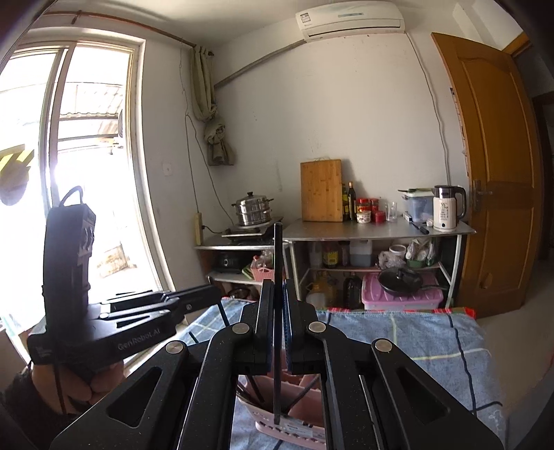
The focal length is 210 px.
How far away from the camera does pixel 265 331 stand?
7.9 cm

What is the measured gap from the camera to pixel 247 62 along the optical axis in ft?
4.610

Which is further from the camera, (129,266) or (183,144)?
(129,266)

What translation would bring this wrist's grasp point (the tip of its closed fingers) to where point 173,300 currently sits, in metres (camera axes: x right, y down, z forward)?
(-0.083, 0.018, 0.021)

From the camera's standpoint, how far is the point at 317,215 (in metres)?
1.516

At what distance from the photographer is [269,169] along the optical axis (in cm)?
164.3

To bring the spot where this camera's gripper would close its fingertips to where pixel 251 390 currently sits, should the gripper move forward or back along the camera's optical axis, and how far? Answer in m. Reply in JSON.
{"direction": "forward", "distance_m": 0.109}

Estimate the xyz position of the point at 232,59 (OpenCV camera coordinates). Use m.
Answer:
(-0.397, -1.586, 1.438)

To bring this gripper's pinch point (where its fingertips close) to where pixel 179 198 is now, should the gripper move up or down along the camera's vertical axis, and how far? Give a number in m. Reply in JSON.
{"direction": "up", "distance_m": 0.272}

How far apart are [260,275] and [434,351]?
1142mm

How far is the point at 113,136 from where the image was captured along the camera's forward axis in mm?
2170

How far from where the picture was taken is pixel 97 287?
95.45 inches

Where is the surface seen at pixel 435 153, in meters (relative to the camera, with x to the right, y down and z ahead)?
(1.113, -0.552, 1.103)

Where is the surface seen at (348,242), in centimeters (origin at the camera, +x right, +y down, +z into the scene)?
(51.4, 7.0, 143.8)

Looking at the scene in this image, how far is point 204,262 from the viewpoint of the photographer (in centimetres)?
156.5

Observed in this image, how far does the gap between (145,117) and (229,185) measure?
3.167 ft

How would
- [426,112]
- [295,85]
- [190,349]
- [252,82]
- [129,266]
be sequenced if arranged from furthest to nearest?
[129,266], [252,82], [295,85], [426,112], [190,349]

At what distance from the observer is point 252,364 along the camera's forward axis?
0.213ft

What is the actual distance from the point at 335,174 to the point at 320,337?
1.458 meters

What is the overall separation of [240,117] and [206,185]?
65.0cm

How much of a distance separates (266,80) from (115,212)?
10.178 feet

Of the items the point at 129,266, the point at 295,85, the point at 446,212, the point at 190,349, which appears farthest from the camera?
the point at 129,266

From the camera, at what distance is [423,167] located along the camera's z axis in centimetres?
117.0

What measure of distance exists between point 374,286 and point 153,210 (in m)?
1.498

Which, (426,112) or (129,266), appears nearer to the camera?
(426,112)

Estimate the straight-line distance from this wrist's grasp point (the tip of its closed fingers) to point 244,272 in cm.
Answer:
134.2

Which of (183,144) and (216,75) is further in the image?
(216,75)
